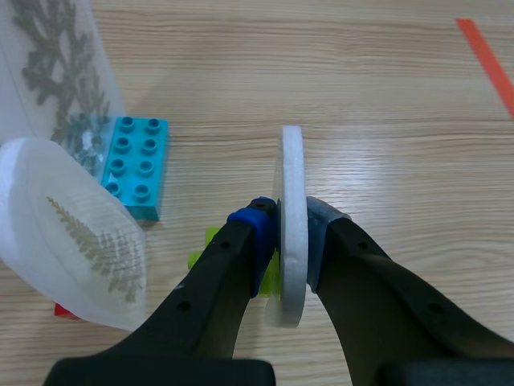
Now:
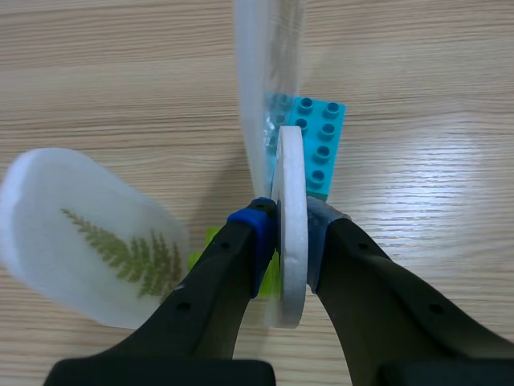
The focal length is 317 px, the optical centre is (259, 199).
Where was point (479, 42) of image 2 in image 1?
[305, 76]
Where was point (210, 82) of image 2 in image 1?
hidden
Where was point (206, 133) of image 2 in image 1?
hidden
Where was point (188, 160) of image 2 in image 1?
hidden
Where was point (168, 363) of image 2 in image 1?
on the gripper
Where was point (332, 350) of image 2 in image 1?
hidden
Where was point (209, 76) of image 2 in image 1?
hidden
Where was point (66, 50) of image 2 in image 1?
out of view
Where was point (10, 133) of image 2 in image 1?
out of view
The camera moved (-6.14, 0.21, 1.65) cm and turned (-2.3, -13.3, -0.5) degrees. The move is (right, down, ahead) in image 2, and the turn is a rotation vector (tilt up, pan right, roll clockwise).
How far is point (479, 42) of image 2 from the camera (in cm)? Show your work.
In image 1: (305, 76)
Lens distortion: small
Corrected for the turn = (305, 76) rotated by (2.3, 13.3, 0.5) degrees = (387, 53)
Parallax in x = 387 − 479 = -92 px
Pixels from centre = 387 − 259 = 128 px
Depth = (focal length × move right − pixels from centre × move ahead) / parallax = (317 × (-6.14) − 128 × 1.65) / (-92) = (-1946.38 − 211.2) / (-92) = -2157.58 / (-92) = 23.5 cm
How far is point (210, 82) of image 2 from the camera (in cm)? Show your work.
In image 1: hidden, so can't triangulate
Depth ≈ 23.7 cm
